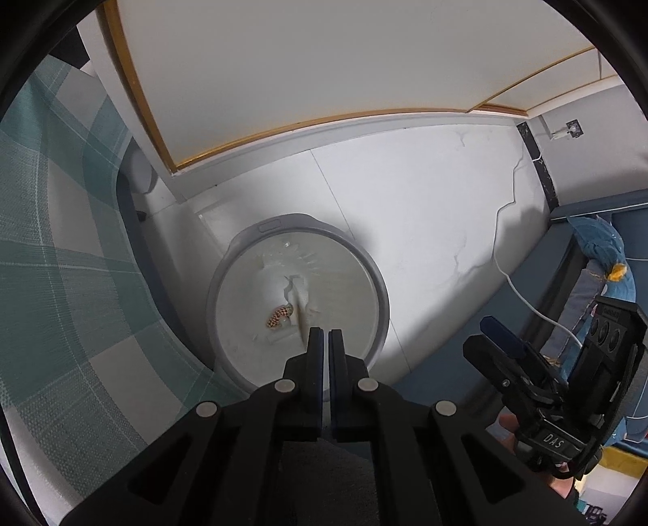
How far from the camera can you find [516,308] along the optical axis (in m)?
0.501

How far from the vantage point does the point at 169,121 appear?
0.197m

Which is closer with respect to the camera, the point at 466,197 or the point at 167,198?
the point at 167,198

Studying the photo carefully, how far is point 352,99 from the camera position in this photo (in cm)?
33.4

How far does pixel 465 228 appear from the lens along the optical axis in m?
0.634

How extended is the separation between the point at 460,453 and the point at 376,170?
23.22 inches

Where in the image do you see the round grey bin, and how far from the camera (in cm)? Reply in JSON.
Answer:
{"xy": [379, 300], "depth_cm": 28.4}

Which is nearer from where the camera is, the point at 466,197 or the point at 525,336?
the point at 525,336

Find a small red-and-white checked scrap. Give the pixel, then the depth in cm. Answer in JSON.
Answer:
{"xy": [280, 317], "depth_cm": 46.5}

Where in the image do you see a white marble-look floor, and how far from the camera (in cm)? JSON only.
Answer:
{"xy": [425, 211], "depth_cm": 58.8}

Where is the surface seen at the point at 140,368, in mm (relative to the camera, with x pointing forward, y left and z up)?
(141, 137, -70)

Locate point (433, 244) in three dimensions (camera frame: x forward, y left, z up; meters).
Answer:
(0.593, -0.283, 0.081)

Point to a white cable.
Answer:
(516,291)

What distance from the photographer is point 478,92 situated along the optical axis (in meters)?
0.396

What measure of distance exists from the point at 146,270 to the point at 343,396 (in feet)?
0.935

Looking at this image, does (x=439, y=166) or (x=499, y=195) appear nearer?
(x=439, y=166)

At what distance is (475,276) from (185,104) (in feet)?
2.533

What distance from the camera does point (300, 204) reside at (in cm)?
49.1

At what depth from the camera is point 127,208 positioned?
0.248m

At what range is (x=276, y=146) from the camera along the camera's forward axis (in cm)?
40.4

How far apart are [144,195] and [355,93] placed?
1.418ft
